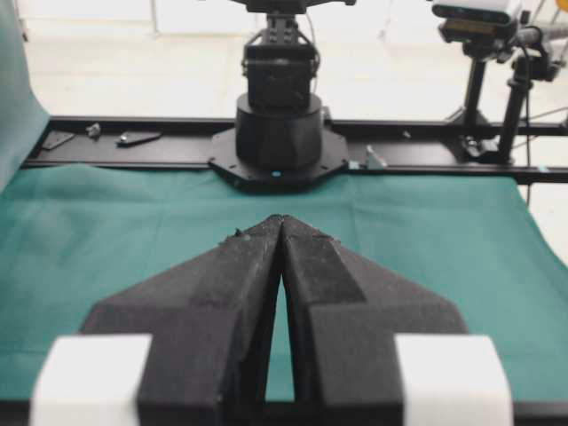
Camera distance of pixel <61, 373>, in millimeters? 53
Depth estimate for pixel <244, 157>, please. Use millimeters. 682
Is pixel <452, 318> farther from the camera than pixel <516, 385>, or is it the other way around? pixel <516, 385>
Quick one: depth of pixel <512, 227>, in millimeters? 619
Estimate how far from the lens pixel <423, 185> is. Use millimeters. 686
Distance from pixel <423, 185> to pixel <452, 318>, in millimeters? 646
Give the depth of pixel <540, 60> relative to the camera. Use millimeters. 735
Straight-line distance, pixel <516, 385> to pixel <61, 373>, in millimeters? 462
